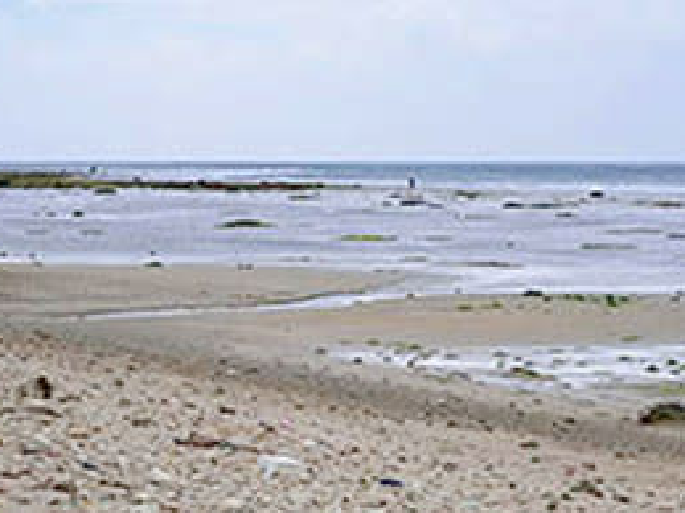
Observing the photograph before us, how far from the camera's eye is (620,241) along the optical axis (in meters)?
39.3

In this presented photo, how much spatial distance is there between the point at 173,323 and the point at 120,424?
8.01 metres

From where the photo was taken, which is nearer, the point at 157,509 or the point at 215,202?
the point at 157,509

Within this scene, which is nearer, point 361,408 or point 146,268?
point 361,408

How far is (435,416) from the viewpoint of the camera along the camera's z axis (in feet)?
40.6

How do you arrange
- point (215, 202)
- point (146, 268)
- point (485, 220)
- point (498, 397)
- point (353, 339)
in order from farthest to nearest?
1. point (215, 202)
2. point (485, 220)
3. point (146, 268)
4. point (353, 339)
5. point (498, 397)

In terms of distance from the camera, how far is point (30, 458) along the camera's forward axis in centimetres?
830

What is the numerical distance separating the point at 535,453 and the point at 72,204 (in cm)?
4987

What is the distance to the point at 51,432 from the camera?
9.13 meters

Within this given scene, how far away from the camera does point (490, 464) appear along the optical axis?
1019 centimetres

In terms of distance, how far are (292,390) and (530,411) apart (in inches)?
90.9

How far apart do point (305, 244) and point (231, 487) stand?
26.9 meters

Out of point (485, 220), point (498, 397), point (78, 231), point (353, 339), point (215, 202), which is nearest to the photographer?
point (498, 397)

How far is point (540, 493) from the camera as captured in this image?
9224 millimetres

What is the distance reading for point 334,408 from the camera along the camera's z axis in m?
12.2

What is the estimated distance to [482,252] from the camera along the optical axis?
33.8m

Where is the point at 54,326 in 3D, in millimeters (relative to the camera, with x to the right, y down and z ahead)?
(-3807, 942, 16744)

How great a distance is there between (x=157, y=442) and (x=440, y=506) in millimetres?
2105

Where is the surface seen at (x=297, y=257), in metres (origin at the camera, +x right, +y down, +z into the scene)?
(-1.08, 0.03, 30.15)

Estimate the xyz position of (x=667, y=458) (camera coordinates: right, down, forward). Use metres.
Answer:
(2.60, 1.63, 11.13)

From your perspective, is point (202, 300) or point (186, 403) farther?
point (202, 300)

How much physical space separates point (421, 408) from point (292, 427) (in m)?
2.32

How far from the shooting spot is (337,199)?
244 ft
